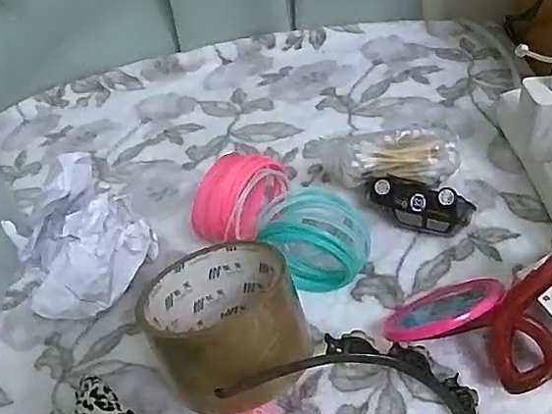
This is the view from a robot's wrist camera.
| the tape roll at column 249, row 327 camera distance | 285 mm |
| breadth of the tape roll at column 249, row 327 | 75 mm |
